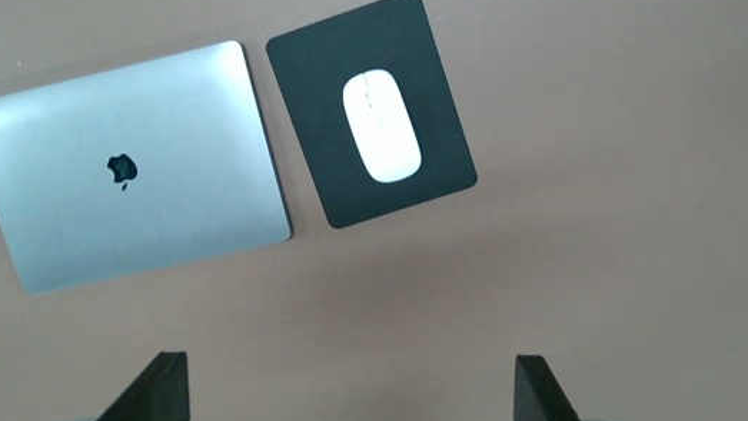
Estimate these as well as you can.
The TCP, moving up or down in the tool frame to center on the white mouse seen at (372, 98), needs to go 8.7 centimeters up.
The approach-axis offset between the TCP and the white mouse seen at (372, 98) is 40.4 centimeters.
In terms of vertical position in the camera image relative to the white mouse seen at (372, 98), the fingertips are further down.
